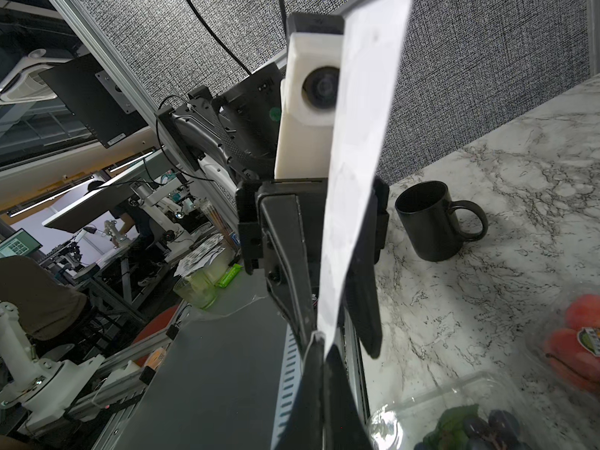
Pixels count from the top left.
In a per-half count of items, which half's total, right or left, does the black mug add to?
right

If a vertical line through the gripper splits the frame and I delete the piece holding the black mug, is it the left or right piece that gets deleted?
right

